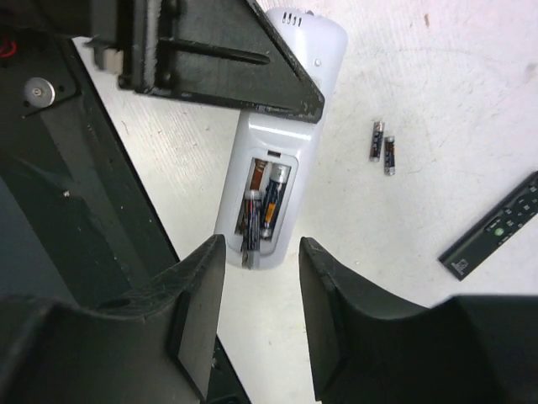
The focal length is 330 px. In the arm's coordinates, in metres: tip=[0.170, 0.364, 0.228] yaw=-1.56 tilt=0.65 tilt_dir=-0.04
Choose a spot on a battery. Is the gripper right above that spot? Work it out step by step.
Battery: at (275, 189)
Where the gripper would land: (259, 221)
Offset right in the picture ≈ 0.009 m
Offset up in the picture ≈ 0.018 m
Picture right, in the arm's axes = (cos(yaw), sin(yaw)) = (cos(-1.56), sin(-1.56)) = (0.011, -1.000)
Picture up, in the arm's axes = (-sin(yaw), cos(yaw)) = (1.000, 0.011)
Move = offset right × picture right + offset up × picture up = 0.009 × (0.011, -1.000) + 0.018 × (1.000, 0.011) = (0.018, -0.009) m
Target = tip + move = (0.170, 0.364) + (0.018, -0.009) = (0.188, 0.355) m
Distance to move = √(0.018² + (-0.009)²) = 0.02012 m
Lined up (within 0.02 m)? 0.02012 ≥ 0.02, so no
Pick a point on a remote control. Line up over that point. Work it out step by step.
Remote control: at (508, 216)
Where the gripper would land: (259, 221)
Offset right in the picture ≈ 0.291 m
Offset up in the picture ≈ -0.048 m
Picture right, in the arm's axes = (cos(yaw), sin(yaw)) = (cos(-1.56), sin(-1.56)) = (0.011, -1.000)
Picture up, in the arm's axes = (-sin(yaw), cos(yaw)) = (1.000, 0.011)
Move = offset right × picture right + offset up × picture up = 0.291 × (0.011, -1.000) + (-0.048) × (1.000, 0.011) = (-0.045, -0.292) m
Target = tip + move = (0.170, 0.364) + (-0.045, -0.292) = (0.125, 0.072) m
Distance to move = √((-0.045)² + (-0.292)²) = 0.295 m
Lined up before the move (within 0.02 m)? 0.295 ≥ 0.02, so no
